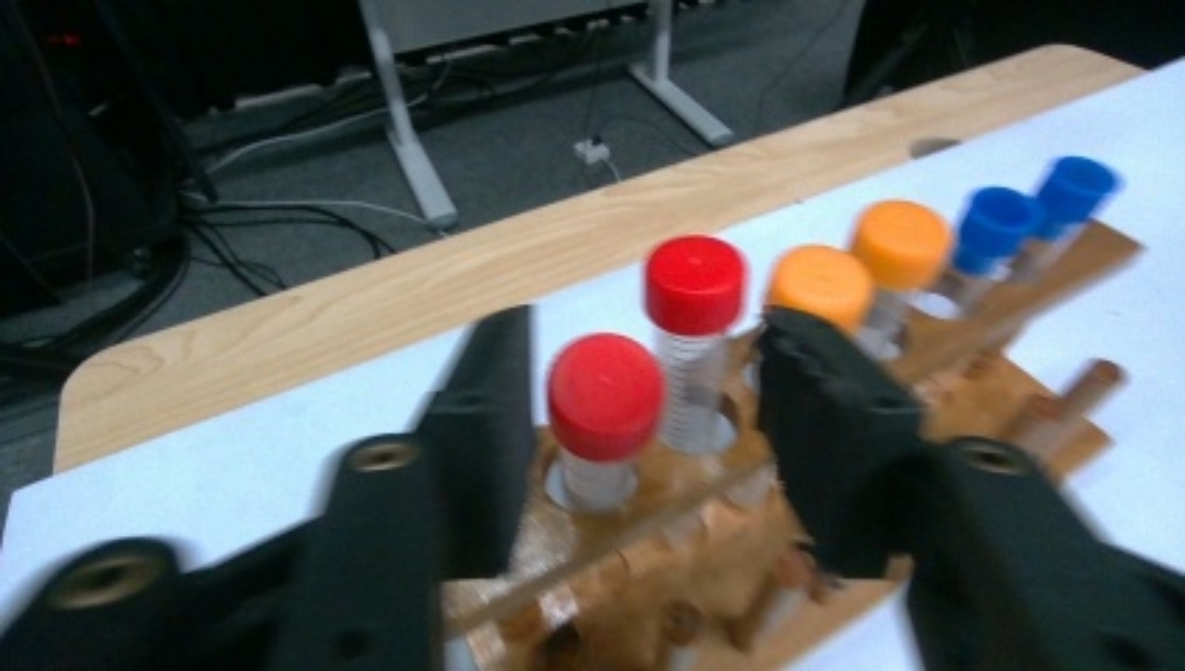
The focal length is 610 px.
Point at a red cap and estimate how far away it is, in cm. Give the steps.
Position in the image: (607, 373)
Endpoints: (549, 397), (660, 397)
Size in pixels = 660 - 549 = 111 px
True size ≈ 1.9 cm
Depth = focal length * true size / size in pixels = 610 * 1.9 / 111 = 10.4 cm
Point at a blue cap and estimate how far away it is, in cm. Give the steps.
Position in the image: (1001, 216)
Endpoints: (967, 208), (1016, 250)
Size in pixels = sqrt((1016 - 967)^2 + (250 - 208)^2) = 65 px
True size ≈ 1.6 cm
Depth = focal length * true size / size in pixels = 610 * 1.6 / 65 = 15.0 cm
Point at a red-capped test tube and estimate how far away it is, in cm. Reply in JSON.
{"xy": [694, 264], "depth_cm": 12.0}
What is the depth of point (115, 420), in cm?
28.8
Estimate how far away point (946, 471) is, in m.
0.064
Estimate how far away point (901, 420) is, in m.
0.069
